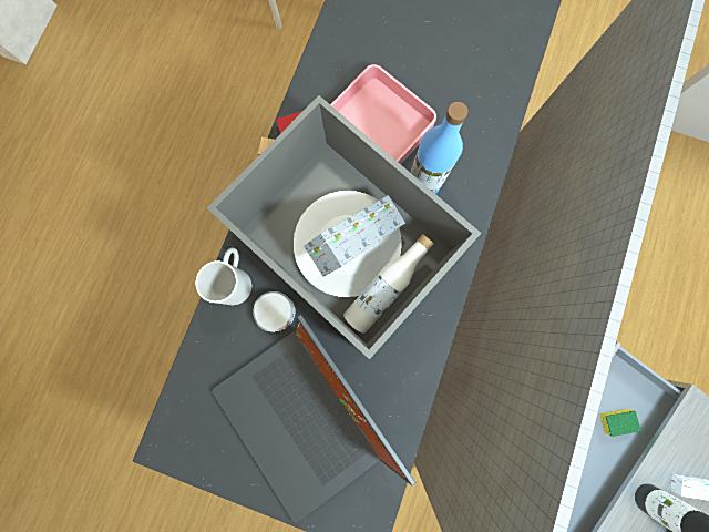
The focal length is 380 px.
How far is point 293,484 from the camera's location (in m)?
0.779

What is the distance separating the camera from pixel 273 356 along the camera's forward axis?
0.816 meters

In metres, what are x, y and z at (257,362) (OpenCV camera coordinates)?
(-0.206, 0.206, 0.815)

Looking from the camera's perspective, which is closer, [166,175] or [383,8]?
[383,8]

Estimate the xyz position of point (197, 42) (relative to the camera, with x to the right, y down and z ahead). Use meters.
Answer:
(-0.734, -1.046, 1.799)

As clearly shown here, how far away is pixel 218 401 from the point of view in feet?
2.637

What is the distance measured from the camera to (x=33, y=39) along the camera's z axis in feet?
5.840

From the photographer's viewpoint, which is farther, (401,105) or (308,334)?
(401,105)

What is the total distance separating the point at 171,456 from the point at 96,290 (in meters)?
1.133

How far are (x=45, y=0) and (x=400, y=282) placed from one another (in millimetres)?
2217

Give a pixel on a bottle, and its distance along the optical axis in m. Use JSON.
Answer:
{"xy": [440, 149], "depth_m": 0.663}

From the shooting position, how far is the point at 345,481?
77.9 cm

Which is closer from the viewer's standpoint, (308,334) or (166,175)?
(308,334)

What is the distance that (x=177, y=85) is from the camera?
1.767 metres

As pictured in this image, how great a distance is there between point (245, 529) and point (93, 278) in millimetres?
1198

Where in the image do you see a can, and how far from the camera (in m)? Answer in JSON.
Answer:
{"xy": [274, 311], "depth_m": 0.807}

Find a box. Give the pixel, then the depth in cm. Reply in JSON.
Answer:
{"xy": [353, 235], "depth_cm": 70.5}

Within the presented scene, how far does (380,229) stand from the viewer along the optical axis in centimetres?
75.1

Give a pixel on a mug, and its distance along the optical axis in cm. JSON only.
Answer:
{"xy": [223, 282], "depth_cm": 84.8}

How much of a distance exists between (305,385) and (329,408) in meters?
0.070

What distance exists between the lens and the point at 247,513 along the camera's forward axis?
1.500 metres
